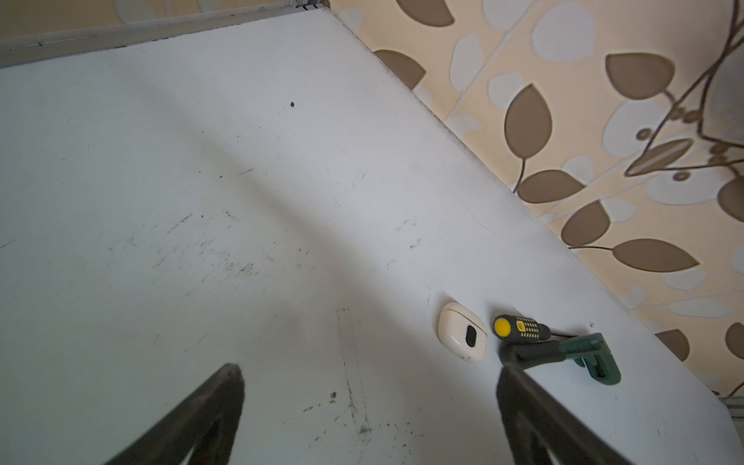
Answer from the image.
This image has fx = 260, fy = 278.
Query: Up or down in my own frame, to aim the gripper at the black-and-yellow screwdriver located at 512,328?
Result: You'd move down.
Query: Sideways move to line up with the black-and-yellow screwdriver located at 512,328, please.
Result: Best guess: 15.4 centimetres to the right.
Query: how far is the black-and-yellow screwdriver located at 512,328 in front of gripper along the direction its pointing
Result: 14.3 centimetres.
